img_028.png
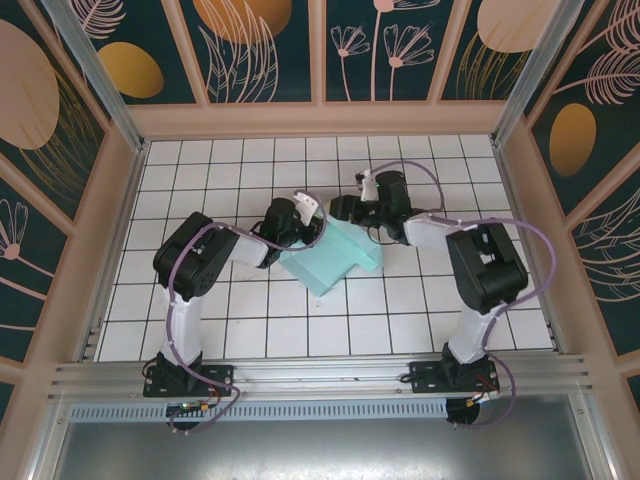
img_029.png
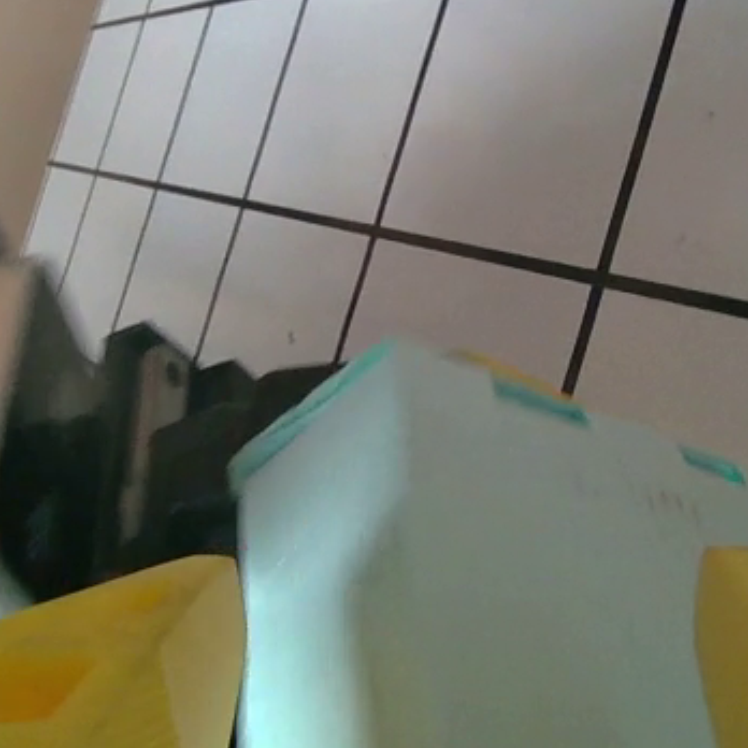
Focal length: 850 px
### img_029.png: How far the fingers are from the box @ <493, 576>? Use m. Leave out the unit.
0.011

